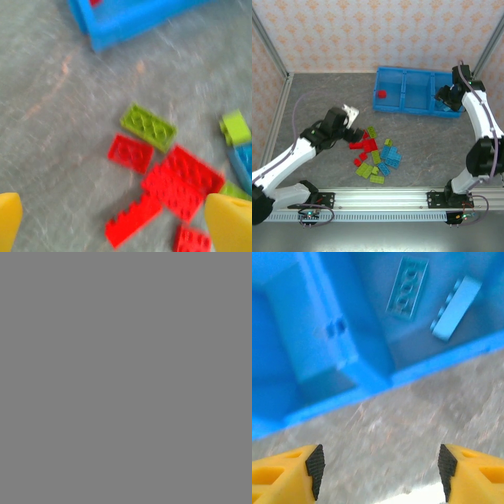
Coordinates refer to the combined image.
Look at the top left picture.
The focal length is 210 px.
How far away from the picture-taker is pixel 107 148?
267 mm

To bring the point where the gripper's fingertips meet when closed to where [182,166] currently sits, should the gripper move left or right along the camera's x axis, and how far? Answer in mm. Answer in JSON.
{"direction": "right", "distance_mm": 69}

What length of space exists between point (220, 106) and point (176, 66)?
3.31 inches

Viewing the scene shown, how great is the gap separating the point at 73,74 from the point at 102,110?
7.3cm

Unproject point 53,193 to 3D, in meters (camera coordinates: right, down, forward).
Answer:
(-0.089, 0.084, 0.249)

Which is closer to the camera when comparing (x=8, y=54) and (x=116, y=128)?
(x=116, y=128)

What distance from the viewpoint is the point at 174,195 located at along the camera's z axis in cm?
22.9

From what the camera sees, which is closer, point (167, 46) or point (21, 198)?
point (21, 198)

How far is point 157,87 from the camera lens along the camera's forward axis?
0.967 ft

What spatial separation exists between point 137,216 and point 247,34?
1.006 ft

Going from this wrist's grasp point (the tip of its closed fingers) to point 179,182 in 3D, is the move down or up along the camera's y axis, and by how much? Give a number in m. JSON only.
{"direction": "down", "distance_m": 0.027}

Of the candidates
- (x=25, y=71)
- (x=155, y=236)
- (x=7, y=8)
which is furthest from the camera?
(x=7, y=8)

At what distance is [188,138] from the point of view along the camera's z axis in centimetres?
27.1

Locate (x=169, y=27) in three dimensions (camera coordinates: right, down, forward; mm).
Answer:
(69, -155, 329)

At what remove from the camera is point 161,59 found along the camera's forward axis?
1.017ft

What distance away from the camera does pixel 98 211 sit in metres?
0.242

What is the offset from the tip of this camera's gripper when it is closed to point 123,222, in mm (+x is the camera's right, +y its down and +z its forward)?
(4, 64, 117)

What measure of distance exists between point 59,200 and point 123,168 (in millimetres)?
88

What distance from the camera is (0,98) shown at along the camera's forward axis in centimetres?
29.2

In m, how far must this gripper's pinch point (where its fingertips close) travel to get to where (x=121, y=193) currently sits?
0.162

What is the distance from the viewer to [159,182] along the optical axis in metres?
0.233

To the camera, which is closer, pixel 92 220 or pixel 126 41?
pixel 92 220

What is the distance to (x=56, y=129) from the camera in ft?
0.907

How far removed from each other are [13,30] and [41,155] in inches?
8.96

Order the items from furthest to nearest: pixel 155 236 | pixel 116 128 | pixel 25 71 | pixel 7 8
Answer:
pixel 7 8 > pixel 25 71 > pixel 116 128 > pixel 155 236

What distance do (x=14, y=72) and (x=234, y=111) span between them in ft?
1.060

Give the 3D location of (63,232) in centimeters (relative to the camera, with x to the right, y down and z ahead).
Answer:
(-7.3, 12.4, 23.5)
